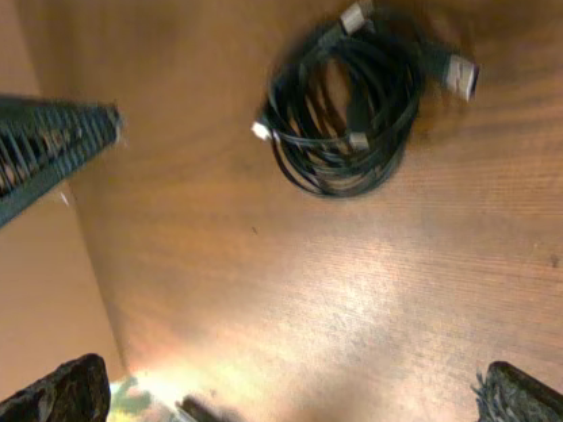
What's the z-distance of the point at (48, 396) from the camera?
7.3 centimetres

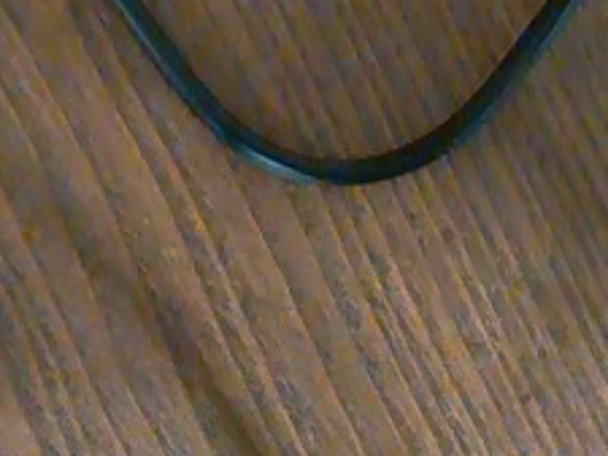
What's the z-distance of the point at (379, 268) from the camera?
12.4 centimetres

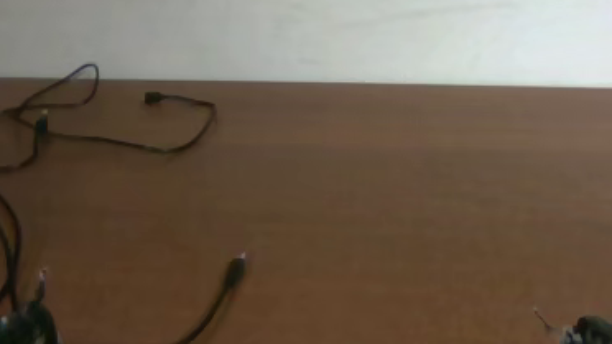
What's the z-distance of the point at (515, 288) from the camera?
34.0 centimetres

